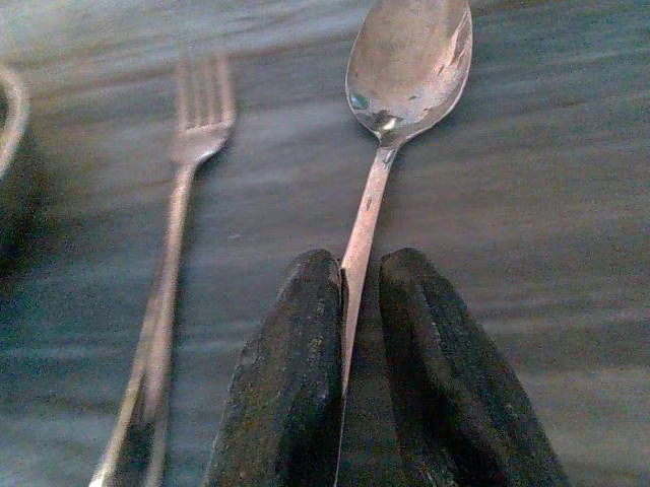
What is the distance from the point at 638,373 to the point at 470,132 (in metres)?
0.075

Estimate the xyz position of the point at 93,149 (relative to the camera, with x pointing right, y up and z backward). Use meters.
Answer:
(-0.092, 0.035, -0.164)

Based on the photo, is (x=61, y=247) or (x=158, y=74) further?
(x=158, y=74)

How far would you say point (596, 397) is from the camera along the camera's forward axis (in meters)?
0.083

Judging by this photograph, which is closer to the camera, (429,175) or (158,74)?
(429,175)

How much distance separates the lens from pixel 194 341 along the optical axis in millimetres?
111

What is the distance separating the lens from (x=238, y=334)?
10.9 cm

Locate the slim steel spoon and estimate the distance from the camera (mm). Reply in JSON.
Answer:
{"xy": [406, 62], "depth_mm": 135}

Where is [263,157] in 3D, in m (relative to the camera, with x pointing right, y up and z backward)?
(-0.021, 0.027, -0.141)

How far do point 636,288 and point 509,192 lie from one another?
3.7 centimetres

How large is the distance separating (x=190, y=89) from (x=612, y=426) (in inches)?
6.95

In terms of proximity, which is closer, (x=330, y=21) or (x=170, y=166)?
(x=170, y=166)

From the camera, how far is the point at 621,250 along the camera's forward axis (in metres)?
0.098

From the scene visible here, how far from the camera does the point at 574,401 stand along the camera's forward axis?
0.275 feet

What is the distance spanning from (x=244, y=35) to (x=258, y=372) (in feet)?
0.552

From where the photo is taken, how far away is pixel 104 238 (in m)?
0.138

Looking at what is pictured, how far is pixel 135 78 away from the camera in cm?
18.7

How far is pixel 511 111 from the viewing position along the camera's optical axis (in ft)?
0.411
